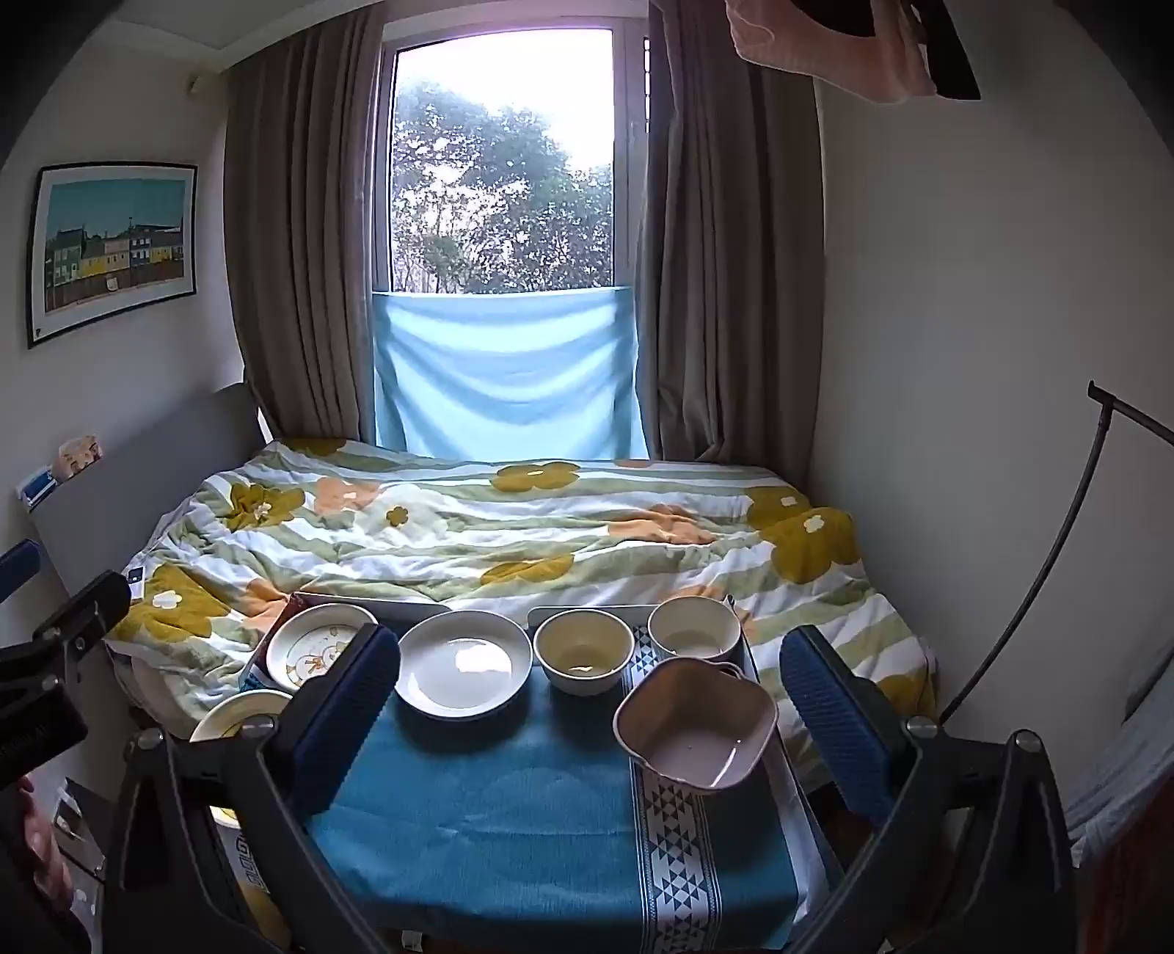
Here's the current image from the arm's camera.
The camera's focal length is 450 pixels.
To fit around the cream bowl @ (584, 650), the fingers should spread 11cm.
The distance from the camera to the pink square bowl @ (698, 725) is 45cm.
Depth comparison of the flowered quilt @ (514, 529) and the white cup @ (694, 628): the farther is the flowered quilt.
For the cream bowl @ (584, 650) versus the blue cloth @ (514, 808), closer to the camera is the blue cloth.
